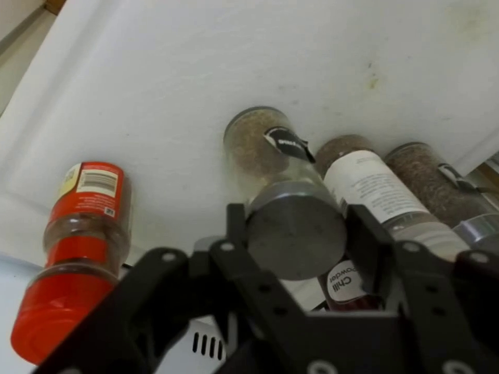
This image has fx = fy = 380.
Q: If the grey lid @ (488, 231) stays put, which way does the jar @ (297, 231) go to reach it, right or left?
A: Right
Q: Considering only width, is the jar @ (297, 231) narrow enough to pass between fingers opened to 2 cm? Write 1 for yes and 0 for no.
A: 0
